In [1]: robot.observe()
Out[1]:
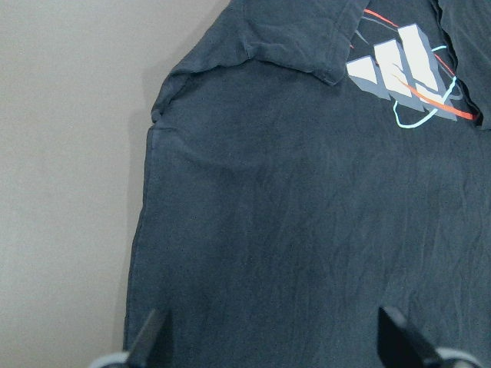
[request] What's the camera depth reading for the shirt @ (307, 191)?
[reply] 12.2 inches
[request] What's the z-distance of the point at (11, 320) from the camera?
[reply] 8.4 inches
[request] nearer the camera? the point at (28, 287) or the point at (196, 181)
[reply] the point at (28, 287)
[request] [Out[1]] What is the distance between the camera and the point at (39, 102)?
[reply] 9.6 inches
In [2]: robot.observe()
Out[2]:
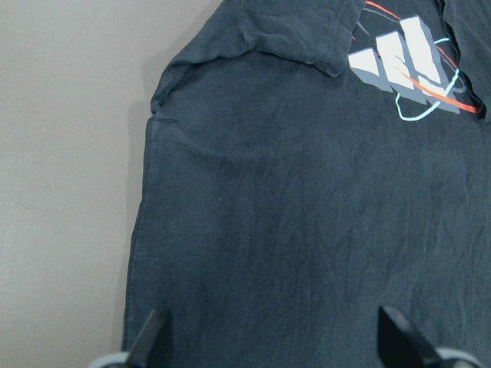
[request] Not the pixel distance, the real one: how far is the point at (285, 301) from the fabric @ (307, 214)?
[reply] 2.9 inches
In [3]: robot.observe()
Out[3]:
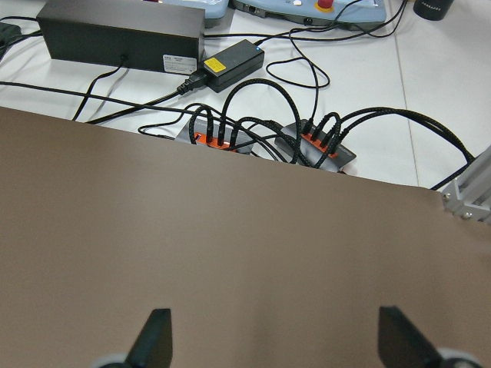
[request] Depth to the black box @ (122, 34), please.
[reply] 19.3 inches
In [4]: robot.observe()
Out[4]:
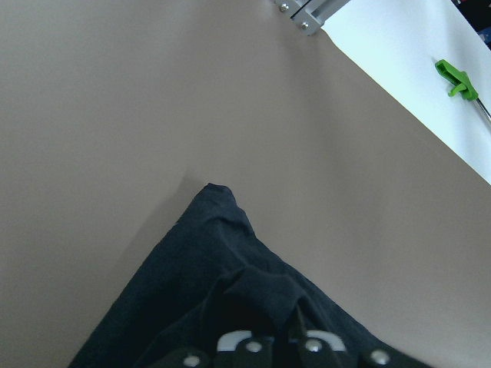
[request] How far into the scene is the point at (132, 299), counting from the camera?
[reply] 8.3 inches
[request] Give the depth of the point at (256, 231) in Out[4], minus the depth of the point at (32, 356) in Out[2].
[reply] 2.8 inches
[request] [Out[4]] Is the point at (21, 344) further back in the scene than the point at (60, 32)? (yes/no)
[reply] no
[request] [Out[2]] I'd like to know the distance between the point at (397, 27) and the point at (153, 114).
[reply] 10.9 inches
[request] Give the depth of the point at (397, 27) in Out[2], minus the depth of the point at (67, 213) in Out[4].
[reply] 6.5 inches
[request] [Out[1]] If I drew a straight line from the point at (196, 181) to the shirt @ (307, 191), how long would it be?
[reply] 3.9 inches
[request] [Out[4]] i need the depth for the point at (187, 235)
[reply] 9.3 inches
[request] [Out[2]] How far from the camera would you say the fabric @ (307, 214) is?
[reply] 11.8 inches
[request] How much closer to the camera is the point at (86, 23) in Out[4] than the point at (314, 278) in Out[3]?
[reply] 1.7 inches
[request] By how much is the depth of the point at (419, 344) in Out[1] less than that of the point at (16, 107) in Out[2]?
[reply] 4.7 inches
